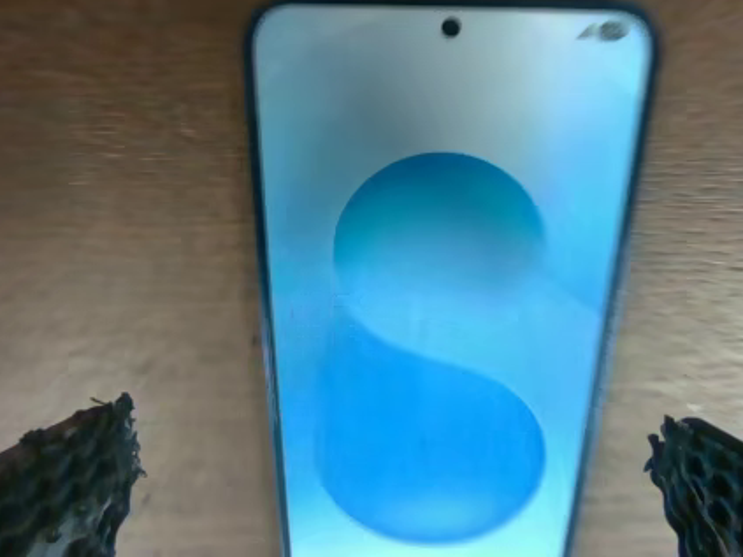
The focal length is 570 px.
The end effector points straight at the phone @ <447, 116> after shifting 0 inches right and 2 inches up.
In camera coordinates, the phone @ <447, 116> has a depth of 4 inches.
